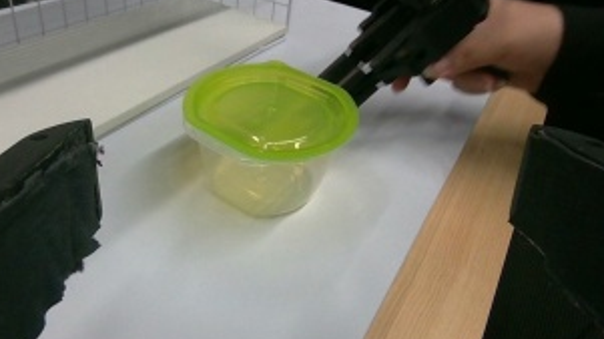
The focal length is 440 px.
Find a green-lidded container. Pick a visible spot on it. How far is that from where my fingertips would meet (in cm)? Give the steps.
Where the fingertips would meet: at (302, 153), depth ≈ 11.4 cm
Green-lidded container: at (271, 119), depth ≈ 27.3 cm
Ahead = object depth - fingertip depth = 27.3 - 11.4 = 15.9 cm
Right of the fingertips ≈ -0.5 cm
Down from the fingertips ≈ -1.1 cm
Total distance = √(ahead² + right² + down²) = √(15.9² + (-0.5)² + (-1.1)²) = 15.9 cm
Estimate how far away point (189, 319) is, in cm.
21.2
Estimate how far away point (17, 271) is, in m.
0.064
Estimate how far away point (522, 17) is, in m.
0.297
